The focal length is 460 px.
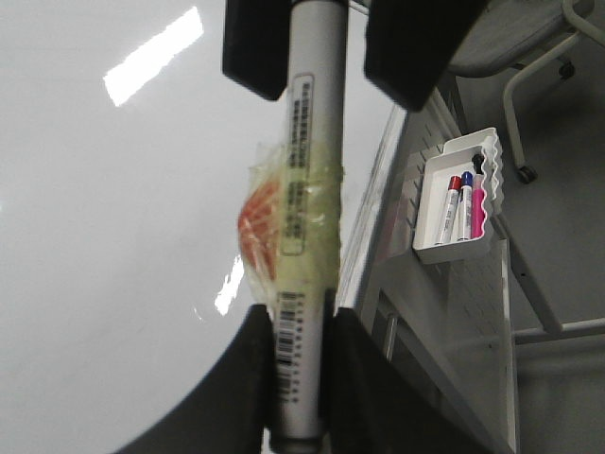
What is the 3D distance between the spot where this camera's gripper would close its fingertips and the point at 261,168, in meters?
0.045

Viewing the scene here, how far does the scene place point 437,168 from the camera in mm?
707

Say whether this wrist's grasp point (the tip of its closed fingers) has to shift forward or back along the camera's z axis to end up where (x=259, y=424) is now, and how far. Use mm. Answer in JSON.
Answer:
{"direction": "back", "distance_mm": 45}

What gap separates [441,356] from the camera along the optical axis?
531 millimetres

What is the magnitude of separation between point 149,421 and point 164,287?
8.1 cm

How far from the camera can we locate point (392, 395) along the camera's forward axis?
0.077m

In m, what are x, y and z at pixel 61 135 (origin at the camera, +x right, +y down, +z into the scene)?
(-0.177, -0.053, 0.346)

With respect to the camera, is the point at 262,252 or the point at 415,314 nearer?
the point at 262,252

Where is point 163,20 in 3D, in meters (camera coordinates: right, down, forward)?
(-0.145, -0.194, 0.486)

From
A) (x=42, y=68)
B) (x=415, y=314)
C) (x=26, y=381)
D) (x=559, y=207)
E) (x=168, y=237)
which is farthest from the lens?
(x=559, y=207)

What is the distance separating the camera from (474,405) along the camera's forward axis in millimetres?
568

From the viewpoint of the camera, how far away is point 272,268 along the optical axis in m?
0.111

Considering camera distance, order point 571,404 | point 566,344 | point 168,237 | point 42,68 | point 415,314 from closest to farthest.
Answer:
point 168,237
point 42,68
point 415,314
point 571,404
point 566,344

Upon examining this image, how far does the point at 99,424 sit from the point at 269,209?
193 millimetres

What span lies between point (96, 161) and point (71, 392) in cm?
16.7

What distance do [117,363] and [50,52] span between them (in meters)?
0.275

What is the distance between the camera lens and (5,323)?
0.254 meters

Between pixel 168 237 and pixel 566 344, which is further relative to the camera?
pixel 566 344

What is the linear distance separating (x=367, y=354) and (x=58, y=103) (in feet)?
1.170

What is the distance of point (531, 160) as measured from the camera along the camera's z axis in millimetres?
1875

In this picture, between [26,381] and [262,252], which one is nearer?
[262,252]

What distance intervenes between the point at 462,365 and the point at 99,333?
0.467m

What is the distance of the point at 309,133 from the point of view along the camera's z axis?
0.111 m

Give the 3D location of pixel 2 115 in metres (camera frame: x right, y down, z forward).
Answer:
(-0.215, -0.066, 0.336)

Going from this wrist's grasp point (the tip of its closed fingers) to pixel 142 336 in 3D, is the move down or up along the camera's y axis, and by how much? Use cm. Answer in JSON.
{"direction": "down", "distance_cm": 4.3}

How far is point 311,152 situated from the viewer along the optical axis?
0.363 feet

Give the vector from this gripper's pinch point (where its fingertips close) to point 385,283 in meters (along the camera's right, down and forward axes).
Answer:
(0.083, 0.043, 0.354)
